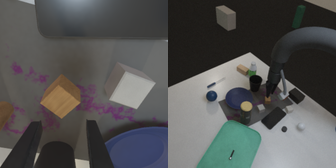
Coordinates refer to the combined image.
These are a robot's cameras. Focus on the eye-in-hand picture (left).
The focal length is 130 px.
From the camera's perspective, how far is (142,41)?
0.145 metres

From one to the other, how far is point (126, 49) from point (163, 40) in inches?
1.59

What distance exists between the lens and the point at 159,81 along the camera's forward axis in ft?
0.546

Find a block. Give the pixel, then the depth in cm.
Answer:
(127,86), 13.0 cm

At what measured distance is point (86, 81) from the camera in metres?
0.162

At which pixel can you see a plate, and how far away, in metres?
[151, 157], 0.223 metres

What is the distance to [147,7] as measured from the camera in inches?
4.92

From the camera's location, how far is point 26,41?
0.458ft

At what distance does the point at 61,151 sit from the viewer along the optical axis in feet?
0.610

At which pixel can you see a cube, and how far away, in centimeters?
[61,97], 13.5 centimeters

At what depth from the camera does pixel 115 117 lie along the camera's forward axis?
0.189 metres

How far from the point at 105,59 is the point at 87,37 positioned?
0.033 metres

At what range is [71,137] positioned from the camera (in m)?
0.202

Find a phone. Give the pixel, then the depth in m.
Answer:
(114, 6), 0.123 m

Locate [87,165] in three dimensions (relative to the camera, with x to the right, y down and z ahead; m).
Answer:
(0.006, 0.150, 0.238)

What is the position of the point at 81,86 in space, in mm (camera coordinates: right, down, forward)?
(-4, 4, 165)
